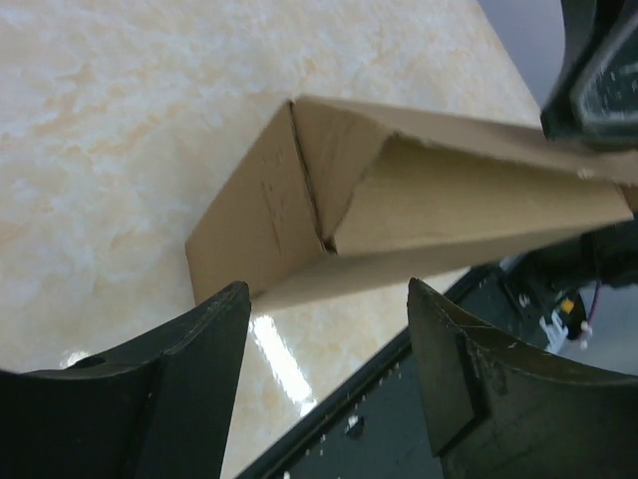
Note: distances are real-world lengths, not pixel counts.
est. distance the point at (440, 438) to the point at (27, 238) = 10.3 inches.
how much farther the point at (59, 269) is than the point at (456, 445) = 5.9 inches.
the point at (206, 396) distance from lens = 4.0 inches.
